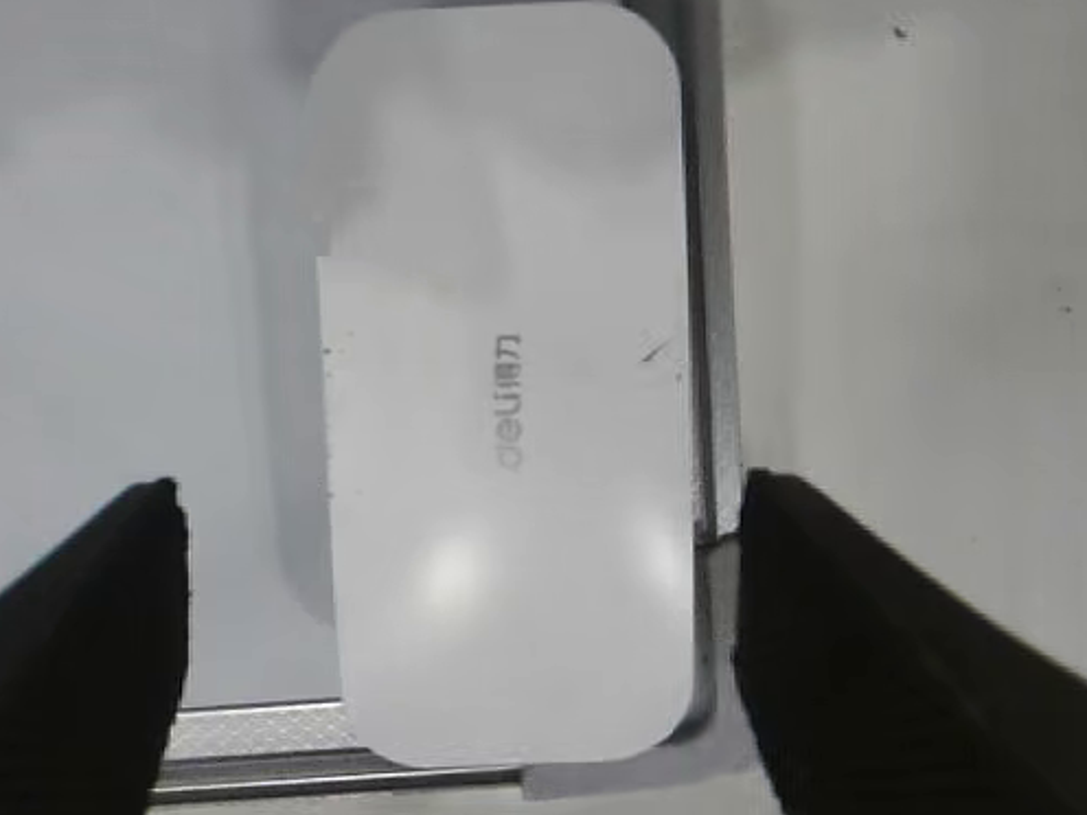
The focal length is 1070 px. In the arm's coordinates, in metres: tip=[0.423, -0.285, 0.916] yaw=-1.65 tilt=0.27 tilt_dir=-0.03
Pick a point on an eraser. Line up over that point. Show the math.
Eraser: pixel (505, 386)
Going straight down, the gripper lands at: (455, 423)
Gap right in the picture ≈ 0.009 m
Gap up in the picture ≈ 0.006 m
Picture right, in the arm's axes = (cos(yaw), sin(yaw)) = (cos(-1.65), sin(-1.65)) = (-0.079, -0.997)
Picture up, in the arm's axes = (-sin(yaw), cos(yaw)) = (0.997, -0.079)
Move = gap right · picture right + gap up · picture up = 0.009 · (-0.079, -0.997) + 0.006 · (0.997, -0.079) = (0.005, -0.009) m
Goal = tip + move = (0.423, -0.285) + (0.005, -0.009) = (0.428, -0.294) m
Distance to move = √(0.005² + (-0.009)²) = 0.010 m
Lined up to begin with (within 0.02 m)? 0.010 < 0.02, so yes
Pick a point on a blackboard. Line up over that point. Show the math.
Blackboard: pixel (27, 274)
Going straight down, the gripper lands at: (455, 423)
Gap right in the picture ≈ -0.083 m
Gap up in the picture ≈ 0.021 m
Picture right, in the arm's axes = (cos(yaw), sin(yaw)) = (cos(-1.65), sin(-1.65)) = (-0.079, -0.997)
Picture up, in the arm's axes = (-sin(yaw), cos(yaw)) = (0.997, -0.079)
Move = gap right · picture right + gap up · picture up = -0.083 · (-0.079, -0.997) + 0.021 · (0.997, -0.079) = (0.027, 0.081) m
Goal = tip + move = (0.423, -0.285) + (0.027, 0.081) = (0.450, -0.204) m
Distance to move = √(0.027² + 0.081²) = 0.085 m
Lined up to begin with (within 0.02 m)? 0.085 ≥ 0.02, so no
